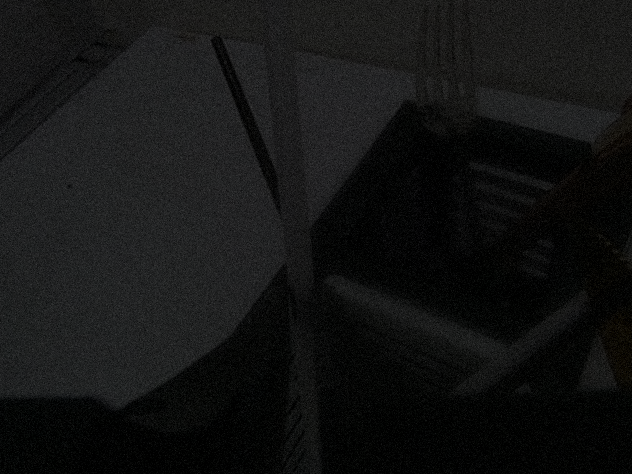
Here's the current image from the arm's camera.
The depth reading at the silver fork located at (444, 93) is 24 centimetres.
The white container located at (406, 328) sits 19 centimetres from the camera.
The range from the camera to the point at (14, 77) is 66 centimetres.
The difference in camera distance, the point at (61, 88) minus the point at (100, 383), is 25 centimetres.
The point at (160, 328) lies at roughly 37 centimetres from the camera.
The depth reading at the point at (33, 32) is 66 centimetres.
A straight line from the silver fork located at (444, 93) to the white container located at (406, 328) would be 11 centimetres long.
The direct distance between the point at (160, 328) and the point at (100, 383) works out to 5 centimetres.
